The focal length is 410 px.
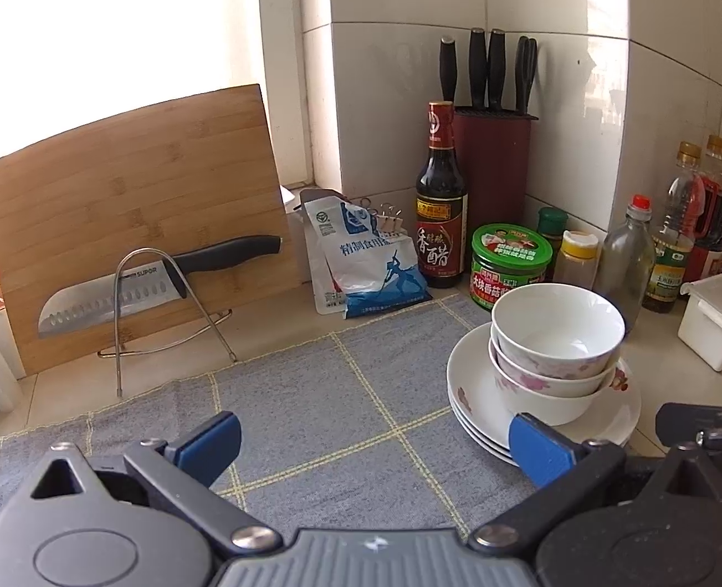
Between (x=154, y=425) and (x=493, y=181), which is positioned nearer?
(x=154, y=425)

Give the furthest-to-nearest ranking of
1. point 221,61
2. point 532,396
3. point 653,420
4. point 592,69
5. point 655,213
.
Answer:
point 221,61 → point 655,213 → point 592,69 → point 653,420 → point 532,396

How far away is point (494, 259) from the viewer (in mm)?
456

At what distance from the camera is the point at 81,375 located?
1.402ft

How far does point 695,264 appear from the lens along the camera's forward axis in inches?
18.13

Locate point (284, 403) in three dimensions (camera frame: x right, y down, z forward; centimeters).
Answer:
(-7.3, 10.4, 38.3)

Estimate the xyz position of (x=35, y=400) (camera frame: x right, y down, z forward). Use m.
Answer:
(-0.410, 0.125, 0.387)

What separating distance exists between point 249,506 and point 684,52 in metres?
0.72

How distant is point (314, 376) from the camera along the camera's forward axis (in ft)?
1.35

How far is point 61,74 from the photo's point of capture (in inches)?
16.27

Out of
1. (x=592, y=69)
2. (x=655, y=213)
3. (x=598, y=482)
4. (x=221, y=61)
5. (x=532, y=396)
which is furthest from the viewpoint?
(x=221, y=61)

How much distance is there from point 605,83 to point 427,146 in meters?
0.27

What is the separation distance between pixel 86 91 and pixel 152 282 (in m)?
0.34

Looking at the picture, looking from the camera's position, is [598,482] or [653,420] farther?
[653,420]

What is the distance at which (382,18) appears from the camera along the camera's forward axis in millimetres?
457

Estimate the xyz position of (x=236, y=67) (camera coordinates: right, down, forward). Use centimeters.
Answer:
(-18.8, -34.0, 53.8)

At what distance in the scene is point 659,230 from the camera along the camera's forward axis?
0.44 m

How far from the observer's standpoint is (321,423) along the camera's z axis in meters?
0.36

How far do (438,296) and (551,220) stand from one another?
178mm

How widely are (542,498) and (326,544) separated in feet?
0.13

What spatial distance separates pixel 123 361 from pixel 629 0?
0.73 metres

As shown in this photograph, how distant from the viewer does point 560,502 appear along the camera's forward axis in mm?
62
